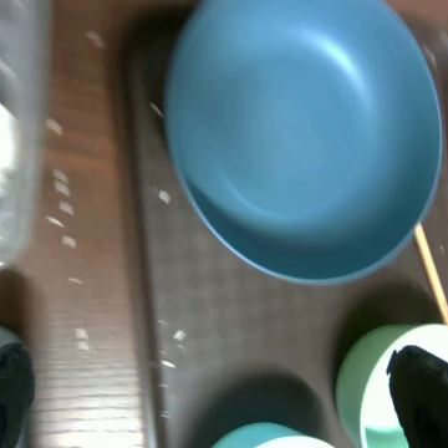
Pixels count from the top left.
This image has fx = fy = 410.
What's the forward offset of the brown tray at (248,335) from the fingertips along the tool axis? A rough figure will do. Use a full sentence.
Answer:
Along the tool axis, the brown tray sits beyond the tool tip by 155 mm.
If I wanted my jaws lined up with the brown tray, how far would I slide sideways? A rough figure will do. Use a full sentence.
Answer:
The horizontal offset in the image from the tool tip to the brown tray is 27 mm right.
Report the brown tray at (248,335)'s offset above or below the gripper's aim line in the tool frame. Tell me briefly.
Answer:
It's 127 mm down in the gripper's frame.
